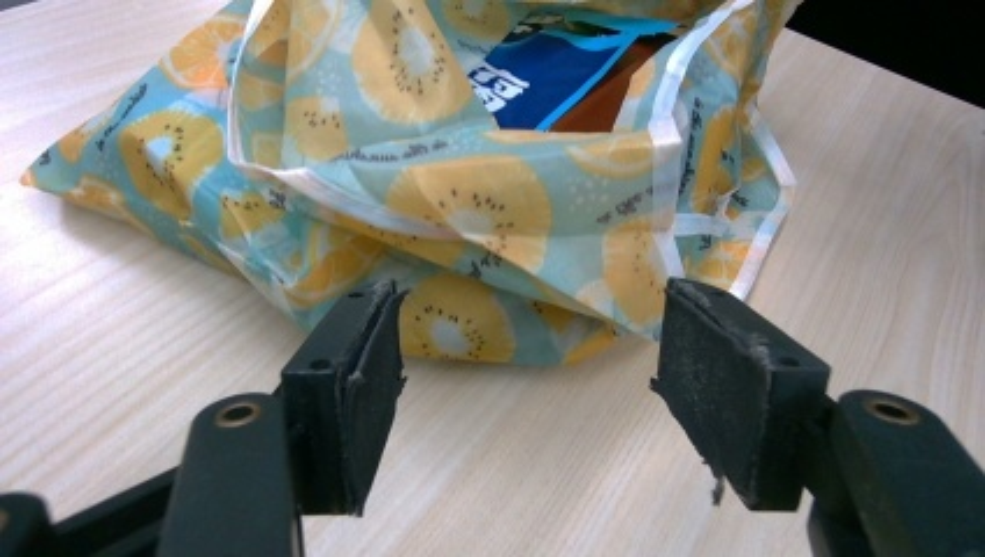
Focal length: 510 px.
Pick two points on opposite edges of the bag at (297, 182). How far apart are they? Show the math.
Physical span ≈ 37.5 cm
Endpoints: (24, 182), (793, 182)
Span in the image = 793 - 24 = 769 px
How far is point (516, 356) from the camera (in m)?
0.188
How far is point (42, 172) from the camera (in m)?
0.220
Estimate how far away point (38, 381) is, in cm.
18.3
